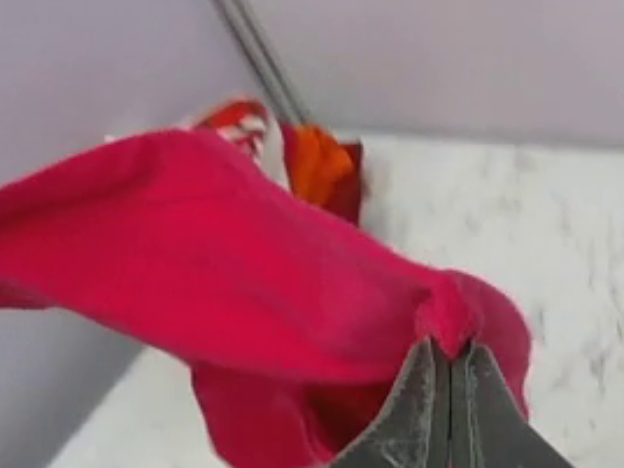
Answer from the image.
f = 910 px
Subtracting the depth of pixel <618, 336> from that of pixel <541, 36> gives 0.126 m.
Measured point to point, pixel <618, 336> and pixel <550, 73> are 0.301 m apart.
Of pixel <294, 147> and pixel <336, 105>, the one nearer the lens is pixel <294, 147>.
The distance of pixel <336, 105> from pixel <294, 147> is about 0.191 m.
